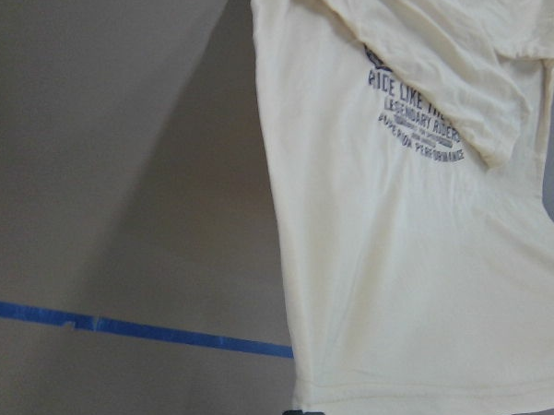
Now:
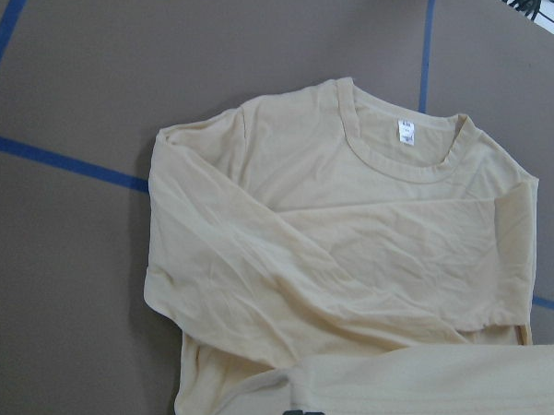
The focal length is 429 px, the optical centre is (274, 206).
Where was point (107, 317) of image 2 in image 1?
out of view
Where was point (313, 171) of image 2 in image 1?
out of view
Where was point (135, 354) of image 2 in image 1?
out of view
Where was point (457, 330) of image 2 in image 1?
[493, 48]
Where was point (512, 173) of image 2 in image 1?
out of view
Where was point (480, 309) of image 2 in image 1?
[517, 40]
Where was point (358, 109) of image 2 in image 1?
out of view
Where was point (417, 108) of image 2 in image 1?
out of view
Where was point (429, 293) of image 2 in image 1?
[475, 5]
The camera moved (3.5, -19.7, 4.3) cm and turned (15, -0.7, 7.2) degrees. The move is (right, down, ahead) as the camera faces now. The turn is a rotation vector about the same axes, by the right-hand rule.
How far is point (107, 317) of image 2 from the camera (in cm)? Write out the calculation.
In image 1: out of view, so can't triangulate
Depth by eye ~ 30.9 cm
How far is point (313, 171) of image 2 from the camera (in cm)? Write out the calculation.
In image 1: out of view, so can't triangulate
Depth by eye ~ 40.2 cm
